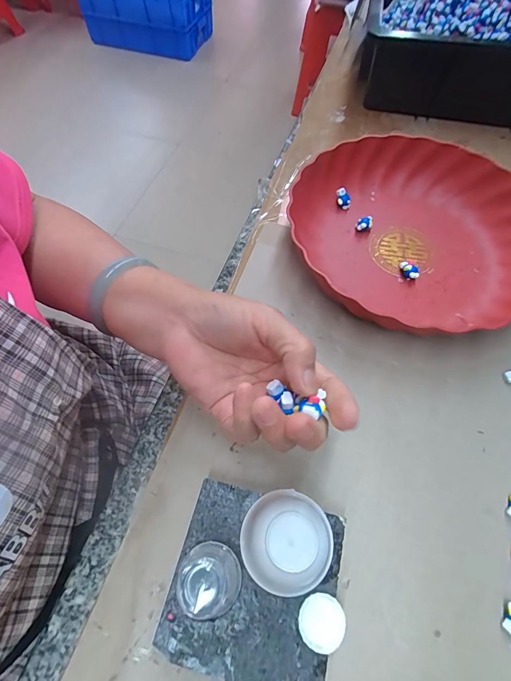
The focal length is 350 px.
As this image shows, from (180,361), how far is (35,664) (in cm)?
20.3

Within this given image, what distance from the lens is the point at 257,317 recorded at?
205 millimetres

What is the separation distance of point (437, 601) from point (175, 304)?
25.4 cm

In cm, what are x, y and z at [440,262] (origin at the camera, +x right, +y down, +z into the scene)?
(19.4, -8.1, 36.6)

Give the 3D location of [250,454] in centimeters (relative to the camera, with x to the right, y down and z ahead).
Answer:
(-0.4, 8.7, 26.7)

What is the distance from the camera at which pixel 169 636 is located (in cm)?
20.1

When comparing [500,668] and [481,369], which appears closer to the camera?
[500,668]

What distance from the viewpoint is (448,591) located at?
225mm

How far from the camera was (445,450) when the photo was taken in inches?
10.65

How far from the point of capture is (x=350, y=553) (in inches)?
9.26

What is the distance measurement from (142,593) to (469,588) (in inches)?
8.30

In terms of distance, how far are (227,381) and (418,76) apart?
0.520 metres

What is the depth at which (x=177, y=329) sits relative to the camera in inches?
8.91

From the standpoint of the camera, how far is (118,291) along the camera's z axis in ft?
0.828

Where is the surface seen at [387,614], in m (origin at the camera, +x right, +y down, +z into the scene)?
(0.083, 0.173, 0.221)

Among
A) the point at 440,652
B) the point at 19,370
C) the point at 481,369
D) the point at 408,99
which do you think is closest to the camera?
the point at 19,370

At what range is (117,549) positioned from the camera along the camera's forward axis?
24.3 cm

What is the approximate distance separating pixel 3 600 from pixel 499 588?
11.52 inches

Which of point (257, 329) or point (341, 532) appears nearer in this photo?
point (257, 329)

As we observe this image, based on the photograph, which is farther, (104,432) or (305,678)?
(104,432)

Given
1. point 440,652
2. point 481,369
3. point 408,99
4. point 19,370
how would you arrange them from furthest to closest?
point 408,99
point 481,369
point 440,652
point 19,370

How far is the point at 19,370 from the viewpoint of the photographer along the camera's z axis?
0.190 meters

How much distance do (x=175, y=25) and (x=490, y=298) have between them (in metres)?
2.681
